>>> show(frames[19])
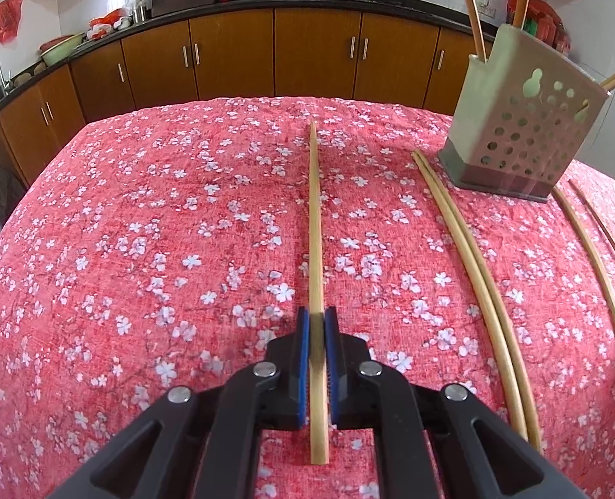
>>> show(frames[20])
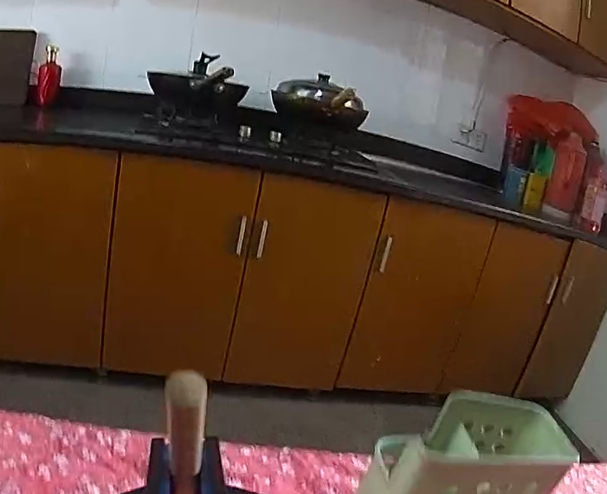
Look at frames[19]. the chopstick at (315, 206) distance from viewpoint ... 7 inches
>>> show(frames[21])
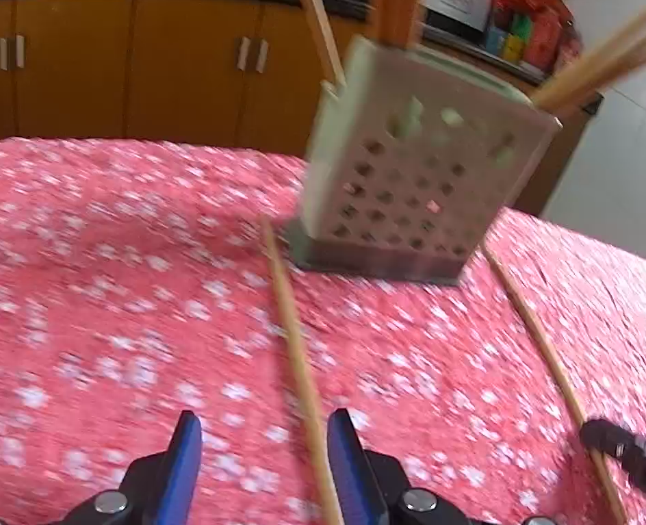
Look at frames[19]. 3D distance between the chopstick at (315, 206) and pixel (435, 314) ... 4 inches
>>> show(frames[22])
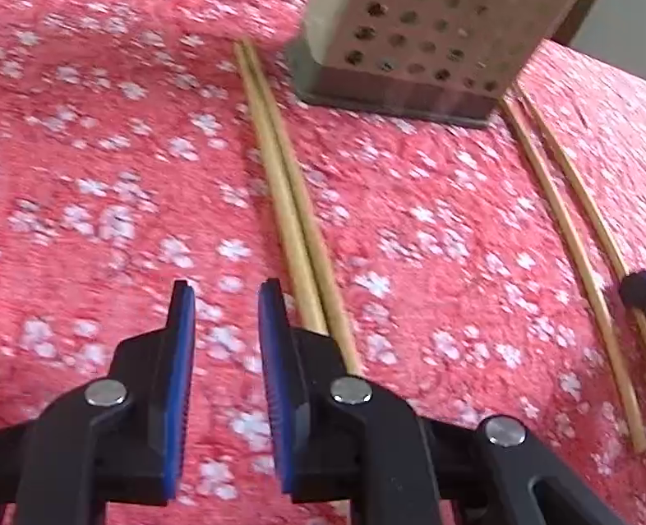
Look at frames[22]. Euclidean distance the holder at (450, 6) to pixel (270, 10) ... 5 inches
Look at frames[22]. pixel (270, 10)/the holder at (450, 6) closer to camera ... the holder at (450, 6)
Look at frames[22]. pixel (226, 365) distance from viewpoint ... 6 inches
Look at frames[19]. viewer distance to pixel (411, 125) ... 11 inches
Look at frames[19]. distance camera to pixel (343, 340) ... 4 inches
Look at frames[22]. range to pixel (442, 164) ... 10 inches
